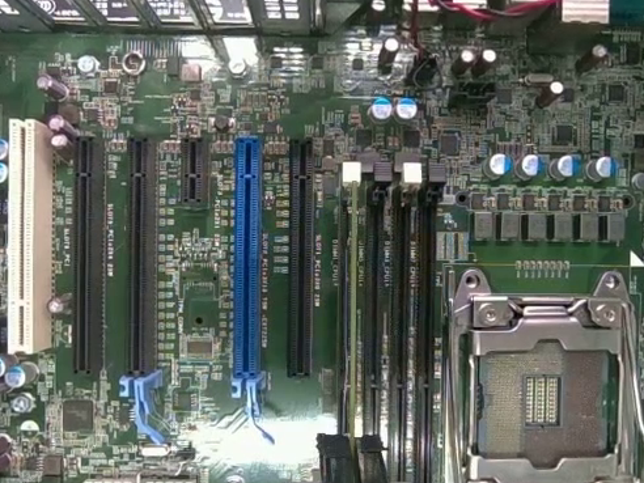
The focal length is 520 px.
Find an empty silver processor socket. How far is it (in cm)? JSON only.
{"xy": [545, 398], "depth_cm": 20.3}
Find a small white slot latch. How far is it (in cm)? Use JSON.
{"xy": [352, 173], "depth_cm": 18.6}
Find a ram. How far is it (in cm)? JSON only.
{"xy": [352, 320], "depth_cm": 20.1}
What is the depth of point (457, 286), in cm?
20.4
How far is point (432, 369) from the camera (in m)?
0.203
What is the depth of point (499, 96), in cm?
20.4
